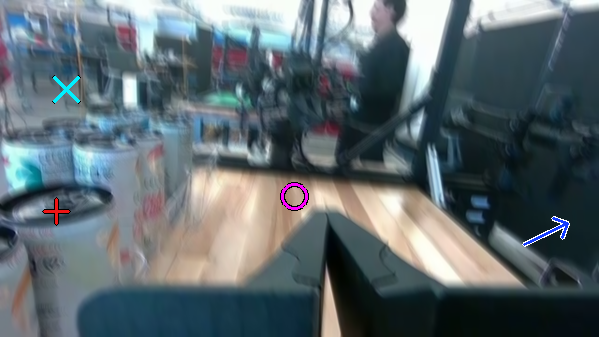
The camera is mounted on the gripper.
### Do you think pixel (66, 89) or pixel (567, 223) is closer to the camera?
Pixel (567, 223)

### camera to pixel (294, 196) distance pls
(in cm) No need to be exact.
64 cm

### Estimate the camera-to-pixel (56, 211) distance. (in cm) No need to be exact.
17 cm

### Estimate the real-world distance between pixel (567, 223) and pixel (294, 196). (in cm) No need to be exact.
241 cm

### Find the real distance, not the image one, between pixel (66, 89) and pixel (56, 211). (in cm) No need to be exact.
548 cm

